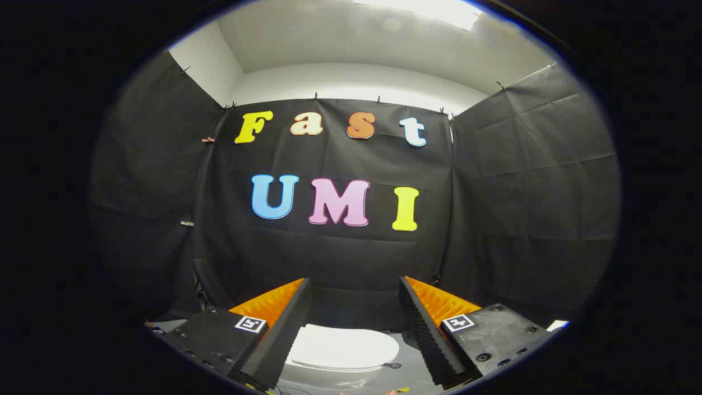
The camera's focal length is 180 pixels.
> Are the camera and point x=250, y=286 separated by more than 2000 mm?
nope
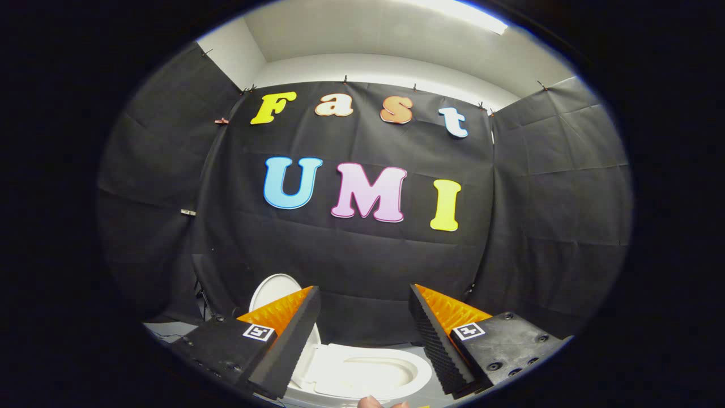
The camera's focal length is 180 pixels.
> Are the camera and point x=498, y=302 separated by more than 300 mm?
yep
